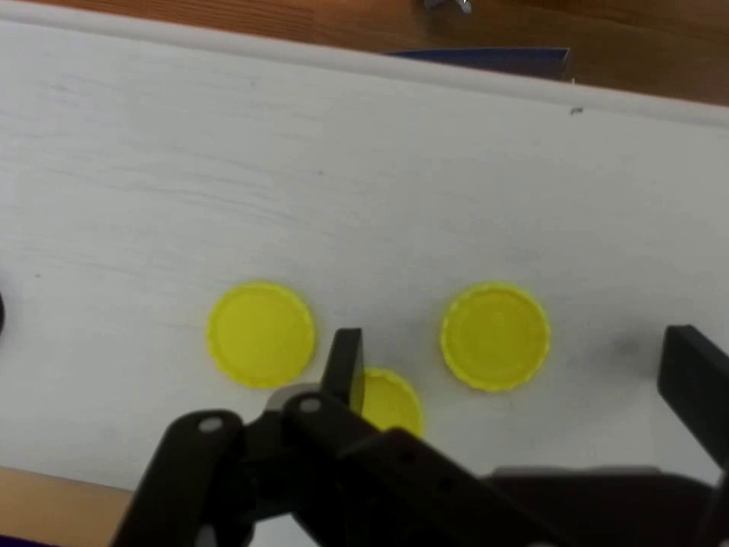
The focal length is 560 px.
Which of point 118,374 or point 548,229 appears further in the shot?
point 118,374

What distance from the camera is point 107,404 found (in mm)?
181

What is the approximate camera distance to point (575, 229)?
156 millimetres

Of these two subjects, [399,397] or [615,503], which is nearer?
[615,503]

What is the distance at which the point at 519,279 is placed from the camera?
16.0 cm

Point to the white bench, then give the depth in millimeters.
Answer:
(150,151), 166 millimeters

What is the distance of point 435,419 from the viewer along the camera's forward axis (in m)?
0.17

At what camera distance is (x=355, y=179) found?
161mm

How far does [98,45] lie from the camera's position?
6.41 inches

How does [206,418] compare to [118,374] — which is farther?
[118,374]

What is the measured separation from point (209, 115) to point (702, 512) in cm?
14.9

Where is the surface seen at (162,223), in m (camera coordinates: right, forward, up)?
(-0.059, 0.169, 0.015)

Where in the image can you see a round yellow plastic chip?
[496,336]

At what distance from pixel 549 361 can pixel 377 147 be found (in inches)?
3.19

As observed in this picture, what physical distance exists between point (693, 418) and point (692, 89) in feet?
2.56

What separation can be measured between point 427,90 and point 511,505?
0.376 ft

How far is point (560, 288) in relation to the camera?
0.522ft

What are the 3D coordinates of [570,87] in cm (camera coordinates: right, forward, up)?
(5.8, 15.3, 5.2)

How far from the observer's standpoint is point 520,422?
167mm
